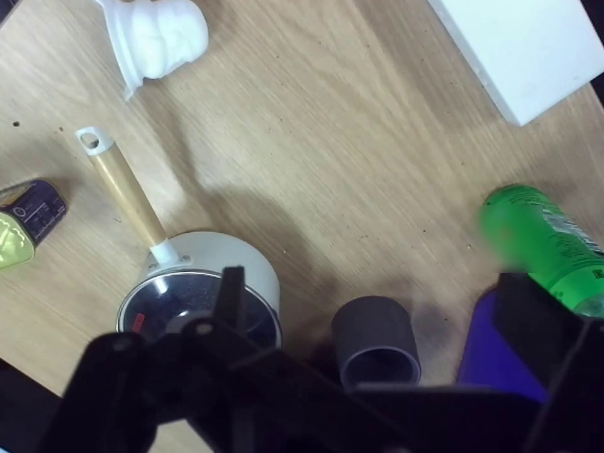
For this image, determine the depth of the grey cup seen at 375,330.
A. 1071 mm
B. 495 mm
=> B
What's the camera depth reading for the bench seen at 313,138?
A. 452 mm
B. 980 mm
=> A
Can you tell me which is farther away, the spot at pixel 277,222 or the spot at pixel 307,420?
A. the spot at pixel 277,222
B. the spot at pixel 307,420
=> A
Between the spot at pixel 307,420 and the spot at pixel 511,423, how far is it?
A. 39 mm
B. 25 mm
=> A
